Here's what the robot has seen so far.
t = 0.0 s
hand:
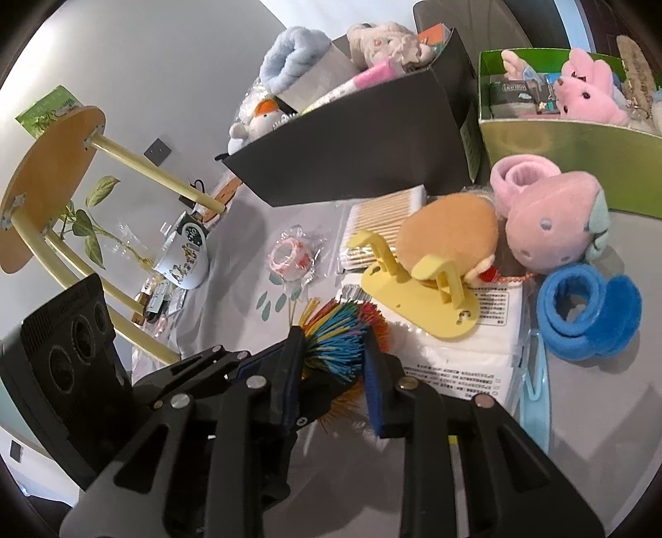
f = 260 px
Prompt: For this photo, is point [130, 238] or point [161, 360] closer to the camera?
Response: point [161, 360]

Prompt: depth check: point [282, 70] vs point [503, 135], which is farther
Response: point [282, 70]

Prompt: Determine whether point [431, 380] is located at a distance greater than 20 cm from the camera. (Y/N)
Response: N

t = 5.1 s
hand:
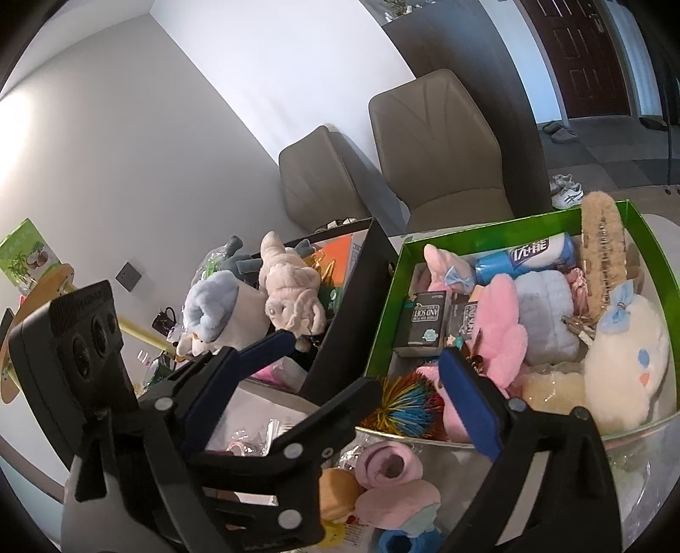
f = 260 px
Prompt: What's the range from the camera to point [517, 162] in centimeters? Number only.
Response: 80.3

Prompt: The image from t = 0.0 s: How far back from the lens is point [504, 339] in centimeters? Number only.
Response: 10.2

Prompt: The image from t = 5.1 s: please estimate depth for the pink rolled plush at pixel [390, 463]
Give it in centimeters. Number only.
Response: 16.8

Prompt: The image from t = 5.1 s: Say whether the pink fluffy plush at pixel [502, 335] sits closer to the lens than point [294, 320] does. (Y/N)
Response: Y

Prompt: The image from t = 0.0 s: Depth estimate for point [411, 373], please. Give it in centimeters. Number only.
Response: 12.4

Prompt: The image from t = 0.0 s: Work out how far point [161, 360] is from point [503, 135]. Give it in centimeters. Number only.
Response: 47.7

